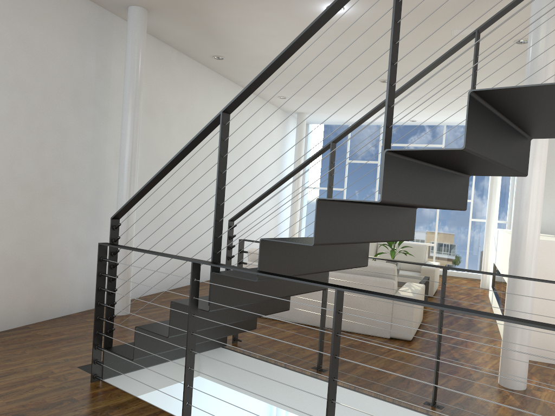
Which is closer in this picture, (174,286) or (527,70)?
(527,70)

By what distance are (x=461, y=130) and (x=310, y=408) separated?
6125 mm

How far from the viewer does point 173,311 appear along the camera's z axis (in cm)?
217

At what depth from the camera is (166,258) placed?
485 cm

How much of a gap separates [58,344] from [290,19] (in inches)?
113

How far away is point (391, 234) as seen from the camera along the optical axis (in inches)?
86.5

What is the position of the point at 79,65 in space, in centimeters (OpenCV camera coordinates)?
(-148, -116, 360)

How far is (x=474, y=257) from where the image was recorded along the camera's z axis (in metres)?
7.59

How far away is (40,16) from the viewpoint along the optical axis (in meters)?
3.25

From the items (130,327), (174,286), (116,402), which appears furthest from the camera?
(174,286)

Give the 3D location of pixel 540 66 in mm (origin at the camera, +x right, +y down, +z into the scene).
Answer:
(1468, -861, 2681)

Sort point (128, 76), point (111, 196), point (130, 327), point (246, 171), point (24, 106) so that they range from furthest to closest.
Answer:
point (246, 171), point (111, 196), point (128, 76), point (130, 327), point (24, 106)

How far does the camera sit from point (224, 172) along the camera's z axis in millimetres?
2013

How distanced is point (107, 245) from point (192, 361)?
745 mm

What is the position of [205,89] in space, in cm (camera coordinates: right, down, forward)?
(-79, -144, 529)

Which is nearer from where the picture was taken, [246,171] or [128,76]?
[128,76]

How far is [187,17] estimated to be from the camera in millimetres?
3845

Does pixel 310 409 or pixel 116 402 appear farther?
pixel 310 409

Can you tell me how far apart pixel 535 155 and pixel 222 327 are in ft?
6.64

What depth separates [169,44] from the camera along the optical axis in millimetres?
4564

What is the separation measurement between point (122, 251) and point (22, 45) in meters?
1.58

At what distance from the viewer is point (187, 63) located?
4.93 m

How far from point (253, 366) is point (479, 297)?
3.78 metres
